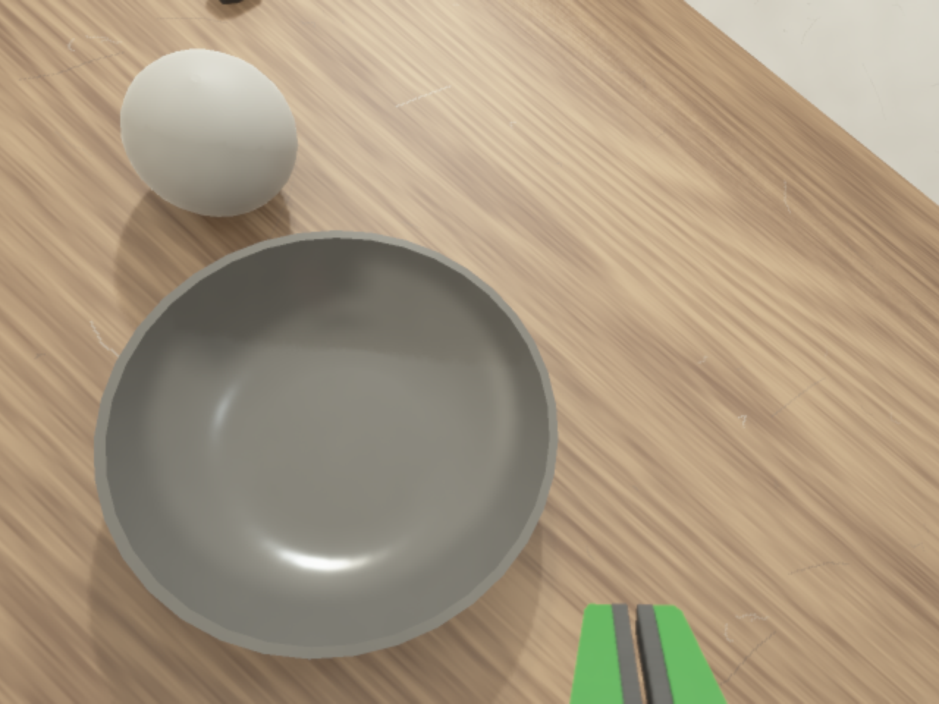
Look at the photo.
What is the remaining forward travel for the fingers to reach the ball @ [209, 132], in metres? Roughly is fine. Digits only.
0.17

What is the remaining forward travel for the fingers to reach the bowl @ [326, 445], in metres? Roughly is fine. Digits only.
0.16

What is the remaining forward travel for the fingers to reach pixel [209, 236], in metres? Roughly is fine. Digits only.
0.20

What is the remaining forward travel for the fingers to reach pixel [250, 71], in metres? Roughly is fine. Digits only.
0.19

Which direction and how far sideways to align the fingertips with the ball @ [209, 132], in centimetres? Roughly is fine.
12 left

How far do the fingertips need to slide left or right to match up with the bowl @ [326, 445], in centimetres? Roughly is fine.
9 left

